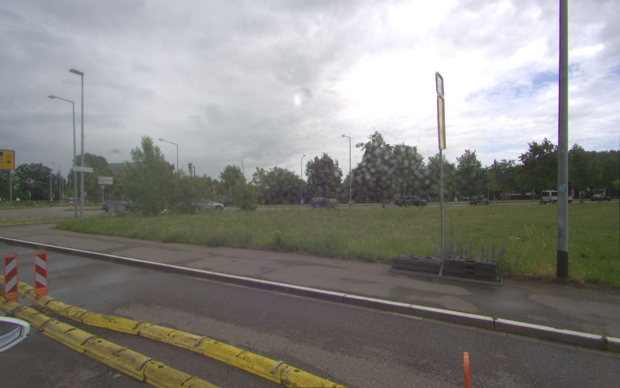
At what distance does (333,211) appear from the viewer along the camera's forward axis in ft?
101

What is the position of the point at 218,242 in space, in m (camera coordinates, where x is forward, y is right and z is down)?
(9.54, -2.76, 1.23)

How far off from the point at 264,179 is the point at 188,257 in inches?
2380

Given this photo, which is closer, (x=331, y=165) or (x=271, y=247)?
(x=271, y=247)

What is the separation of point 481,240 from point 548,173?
171ft

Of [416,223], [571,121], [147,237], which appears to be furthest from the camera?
[416,223]

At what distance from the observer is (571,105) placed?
5.20 meters

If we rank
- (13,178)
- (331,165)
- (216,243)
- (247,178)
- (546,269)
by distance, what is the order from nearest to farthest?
(546,269), (216,243), (247,178), (331,165), (13,178)

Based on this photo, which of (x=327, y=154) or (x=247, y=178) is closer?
(x=247, y=178)

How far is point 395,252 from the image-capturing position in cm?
745

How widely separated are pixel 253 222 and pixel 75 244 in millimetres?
8021

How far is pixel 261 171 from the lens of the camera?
70.5 meters

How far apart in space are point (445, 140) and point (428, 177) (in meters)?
75.9

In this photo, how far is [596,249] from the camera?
8146 mm

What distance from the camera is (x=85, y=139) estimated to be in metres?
17.4

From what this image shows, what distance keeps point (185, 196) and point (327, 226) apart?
1495cm

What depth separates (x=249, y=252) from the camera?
333 inches

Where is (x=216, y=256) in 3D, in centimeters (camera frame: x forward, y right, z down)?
(814, -241, 139)

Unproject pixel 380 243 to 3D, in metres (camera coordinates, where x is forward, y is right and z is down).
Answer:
(8.73, 1.93, 1.16)

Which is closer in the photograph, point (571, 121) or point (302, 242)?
point (571, 121)

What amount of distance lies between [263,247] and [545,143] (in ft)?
192

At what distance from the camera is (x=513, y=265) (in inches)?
225

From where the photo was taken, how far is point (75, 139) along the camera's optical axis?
27224mm
